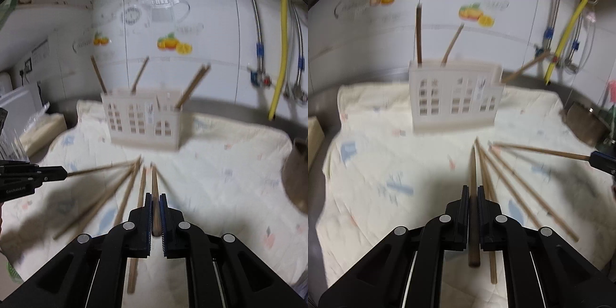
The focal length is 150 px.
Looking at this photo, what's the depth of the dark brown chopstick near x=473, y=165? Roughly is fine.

249 mm

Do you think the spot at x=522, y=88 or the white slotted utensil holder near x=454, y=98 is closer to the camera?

the white slotted utensil holder near x=454, y=98

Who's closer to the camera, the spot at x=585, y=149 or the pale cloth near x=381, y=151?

the pale cloth near x=381, y=151

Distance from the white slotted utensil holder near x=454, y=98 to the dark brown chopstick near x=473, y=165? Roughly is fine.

128 mm

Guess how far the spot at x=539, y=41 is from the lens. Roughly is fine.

314 mm

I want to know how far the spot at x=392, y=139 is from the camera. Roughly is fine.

274 mm

